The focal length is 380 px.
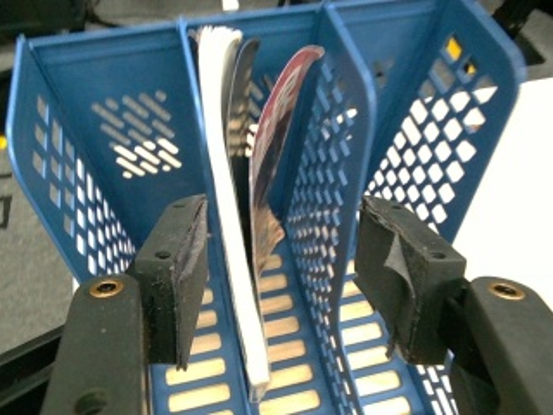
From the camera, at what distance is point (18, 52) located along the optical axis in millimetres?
176

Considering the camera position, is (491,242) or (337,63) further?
(491,242)

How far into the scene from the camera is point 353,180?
0.22 meters

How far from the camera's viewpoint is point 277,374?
367 millimetres

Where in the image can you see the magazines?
[261,199]

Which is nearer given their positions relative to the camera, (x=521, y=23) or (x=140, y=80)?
(x=140, y=80)

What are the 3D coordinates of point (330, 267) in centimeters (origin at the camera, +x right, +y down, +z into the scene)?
(4.2, 4.7, 29.7)

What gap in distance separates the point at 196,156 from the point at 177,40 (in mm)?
109

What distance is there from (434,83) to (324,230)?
0.13 meters

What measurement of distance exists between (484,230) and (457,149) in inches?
10.14

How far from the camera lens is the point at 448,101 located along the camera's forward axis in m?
0.26

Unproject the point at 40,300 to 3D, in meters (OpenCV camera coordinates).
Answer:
(-0.645, 0.253, 0.978)

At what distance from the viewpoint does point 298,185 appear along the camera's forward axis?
0.34 meters

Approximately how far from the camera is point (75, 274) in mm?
201

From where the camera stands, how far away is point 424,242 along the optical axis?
0.271 feet

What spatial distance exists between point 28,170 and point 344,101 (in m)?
0.17

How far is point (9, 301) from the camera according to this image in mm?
969

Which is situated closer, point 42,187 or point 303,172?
point 42,187
